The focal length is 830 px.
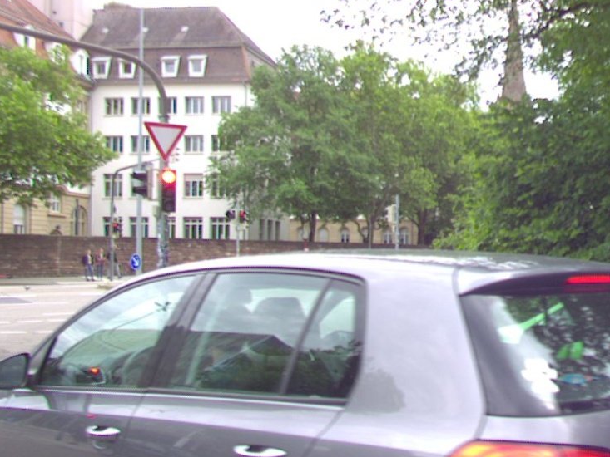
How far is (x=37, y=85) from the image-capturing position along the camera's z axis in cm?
4976

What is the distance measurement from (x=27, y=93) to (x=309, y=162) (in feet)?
68.0

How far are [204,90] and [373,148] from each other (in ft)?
47.2

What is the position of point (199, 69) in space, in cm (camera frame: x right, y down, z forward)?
(-854, -1306, 7330)

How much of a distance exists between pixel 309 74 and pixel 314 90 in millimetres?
3358

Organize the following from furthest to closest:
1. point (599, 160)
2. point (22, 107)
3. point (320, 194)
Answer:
point (320, 194)
point (22, 107)
point (599, 160)

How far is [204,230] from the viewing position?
231 ft

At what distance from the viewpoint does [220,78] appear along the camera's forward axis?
7066cm

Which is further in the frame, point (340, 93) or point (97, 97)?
point (97, 97)

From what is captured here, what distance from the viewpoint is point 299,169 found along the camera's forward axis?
5877 centimetres

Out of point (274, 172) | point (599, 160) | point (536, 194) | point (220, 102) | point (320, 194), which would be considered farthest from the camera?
point (220, 102)

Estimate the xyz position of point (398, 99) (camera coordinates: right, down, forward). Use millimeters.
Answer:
(7414, -9938, 65332)

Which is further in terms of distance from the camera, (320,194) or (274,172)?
(274,172)

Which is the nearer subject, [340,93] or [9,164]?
[9,164]

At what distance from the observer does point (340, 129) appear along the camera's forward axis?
6002 cm

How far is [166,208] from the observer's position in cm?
7144

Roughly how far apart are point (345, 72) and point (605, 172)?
56.0 m

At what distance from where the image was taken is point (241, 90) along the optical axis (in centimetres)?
6982

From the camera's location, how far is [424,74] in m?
76.7

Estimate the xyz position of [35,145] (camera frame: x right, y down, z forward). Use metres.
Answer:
(-14.30, -4.37, 49.06)

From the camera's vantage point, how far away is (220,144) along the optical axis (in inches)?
2605

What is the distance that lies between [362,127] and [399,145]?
10256mm

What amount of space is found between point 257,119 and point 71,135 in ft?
56.8
